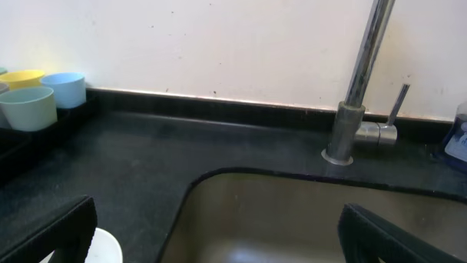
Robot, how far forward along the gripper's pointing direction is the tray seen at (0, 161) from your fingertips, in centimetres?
18.7 cm along the approach axis.
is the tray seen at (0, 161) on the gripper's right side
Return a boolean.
False
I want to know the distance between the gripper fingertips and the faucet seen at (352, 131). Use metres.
It measures 0.341 m.
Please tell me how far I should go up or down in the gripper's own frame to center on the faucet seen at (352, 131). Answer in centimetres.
Go 11.0 cm down.
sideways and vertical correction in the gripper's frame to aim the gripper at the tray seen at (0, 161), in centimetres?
Shift 29.1 cm left and 12.1 cm down.
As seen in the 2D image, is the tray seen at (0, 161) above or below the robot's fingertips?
The tray seen at (0, 161) appears above the robot's fingertips in the 2D image.
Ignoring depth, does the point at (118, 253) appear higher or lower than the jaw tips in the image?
In the image, the point at (118, 253) appears lower than the jaw tips.
